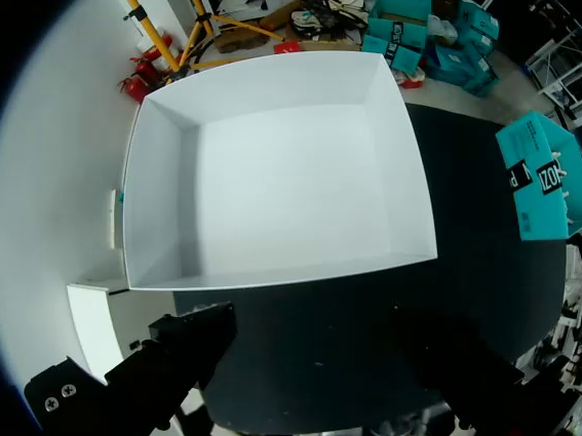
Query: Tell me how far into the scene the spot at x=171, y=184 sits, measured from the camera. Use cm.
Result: Approximately 35.9 cm.
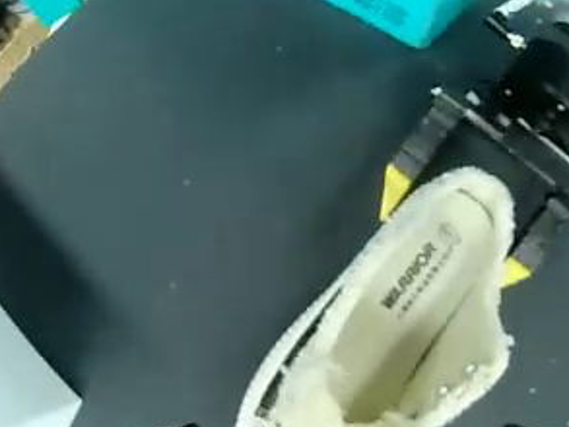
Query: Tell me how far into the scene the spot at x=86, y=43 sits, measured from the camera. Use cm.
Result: Approximately 34.0 cm.
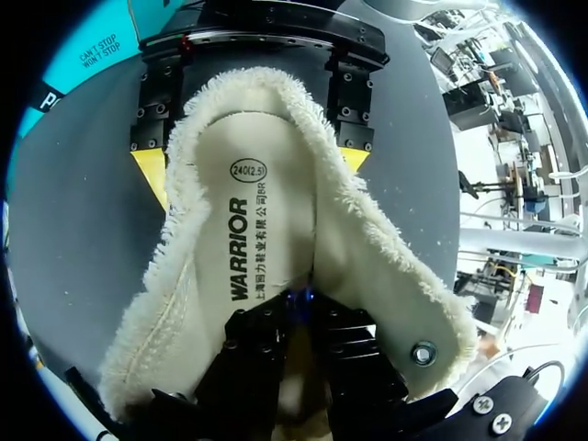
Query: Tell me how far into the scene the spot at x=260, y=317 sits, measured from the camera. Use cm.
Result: Approximately 7.9 cm.
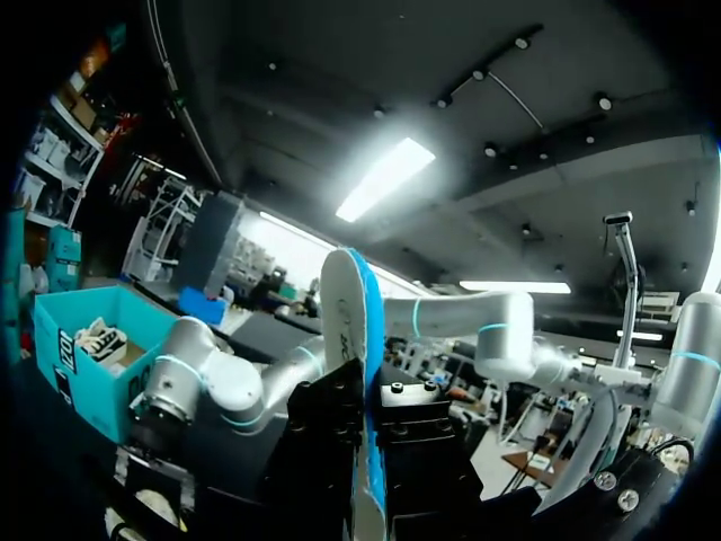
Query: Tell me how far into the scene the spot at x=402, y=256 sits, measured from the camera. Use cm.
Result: Approximately 457.5 cm.
